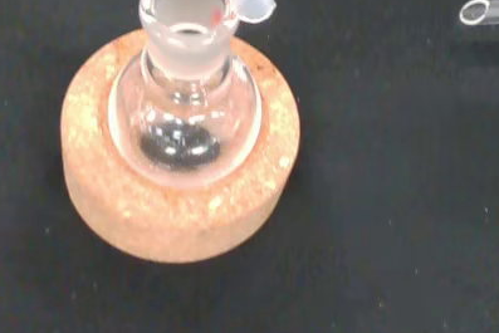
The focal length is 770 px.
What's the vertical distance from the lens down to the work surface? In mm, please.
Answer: 252 mm
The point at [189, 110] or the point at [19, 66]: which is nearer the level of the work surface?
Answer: The point at [19, 66]
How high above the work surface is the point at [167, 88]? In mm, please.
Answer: 61 mm
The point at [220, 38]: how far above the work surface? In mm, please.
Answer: 88 mm
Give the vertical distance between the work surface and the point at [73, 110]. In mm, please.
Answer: 29 mm
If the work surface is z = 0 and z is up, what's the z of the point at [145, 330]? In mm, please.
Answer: 0 mm
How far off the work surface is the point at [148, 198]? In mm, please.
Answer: 30 mm
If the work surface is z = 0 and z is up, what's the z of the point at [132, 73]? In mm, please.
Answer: 43 mm
